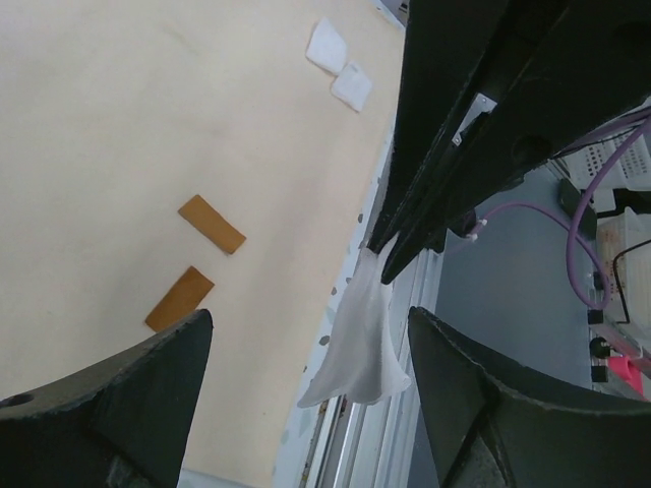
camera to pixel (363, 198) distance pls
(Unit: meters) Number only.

0.460

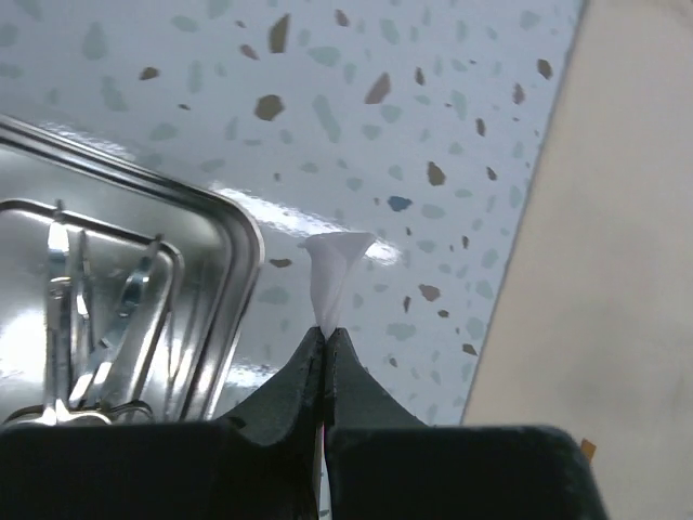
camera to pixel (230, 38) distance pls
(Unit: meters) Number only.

0.243

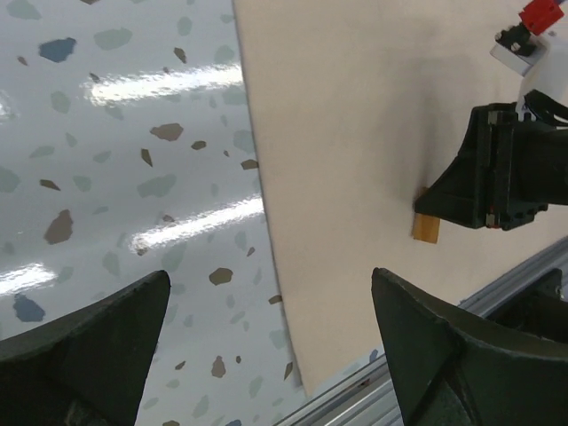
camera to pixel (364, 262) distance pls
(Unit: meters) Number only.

0.343

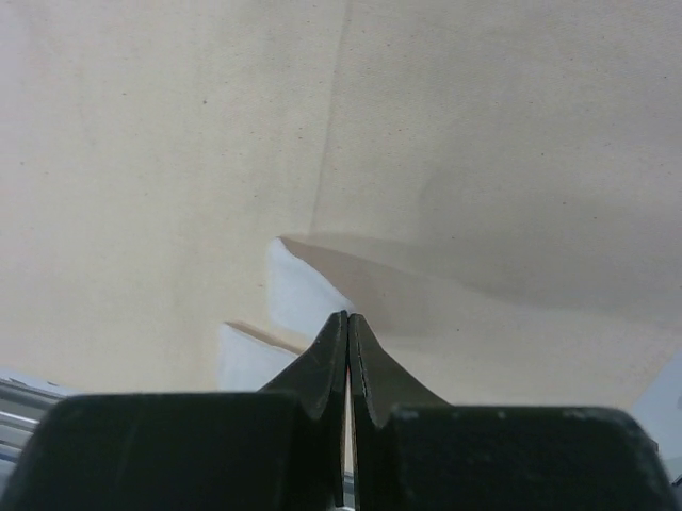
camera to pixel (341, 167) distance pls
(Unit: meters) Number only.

0.163

